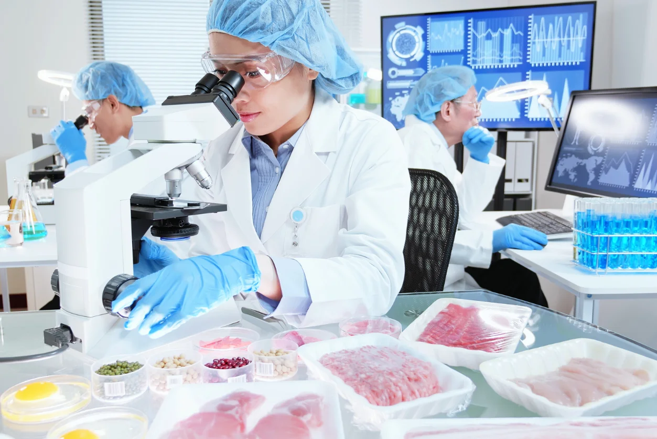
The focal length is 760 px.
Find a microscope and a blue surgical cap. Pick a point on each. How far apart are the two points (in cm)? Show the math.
Microscope: at (129, 215), depth ≈ 91.9 cm
Blue surgical cap: at (111, 84), depth ≈ 248.2 cm
Offset across the image ≈ 63.8 cm
Depth offset = 248.2 − 91.9 = 156.3 cm
Straight-line distance = √(offset across the image² + depth offset²) = √(63.8² + 156.3²) = 168.8 cm
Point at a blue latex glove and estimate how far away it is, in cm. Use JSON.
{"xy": [187, 290], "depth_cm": 93.6}
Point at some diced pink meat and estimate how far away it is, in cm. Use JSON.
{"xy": [583, 382], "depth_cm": 86.1}
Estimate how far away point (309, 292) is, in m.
1.063
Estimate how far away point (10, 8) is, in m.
3.179
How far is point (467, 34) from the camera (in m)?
2.889
